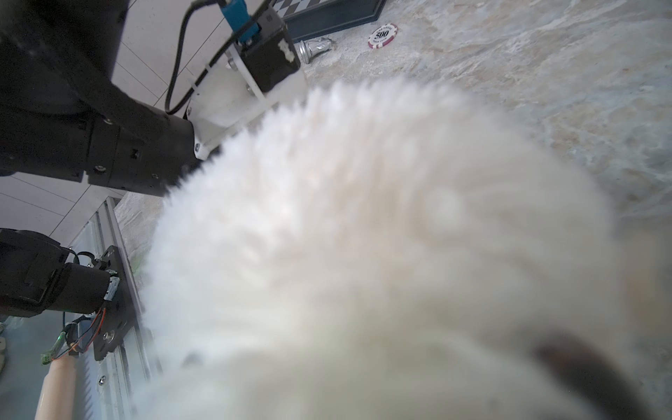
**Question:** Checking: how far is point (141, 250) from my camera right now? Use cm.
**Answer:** 40.6 centimetres

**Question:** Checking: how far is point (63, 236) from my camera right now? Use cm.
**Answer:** 56.0 centimetres

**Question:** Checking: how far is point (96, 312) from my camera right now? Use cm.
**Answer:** 35.8 centimetres

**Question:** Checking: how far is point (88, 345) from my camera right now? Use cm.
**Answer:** 34.0 centimetres

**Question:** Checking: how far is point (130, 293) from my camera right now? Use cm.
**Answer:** 36.5 centimetres

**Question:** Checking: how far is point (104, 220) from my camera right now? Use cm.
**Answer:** 53.2 centimetres

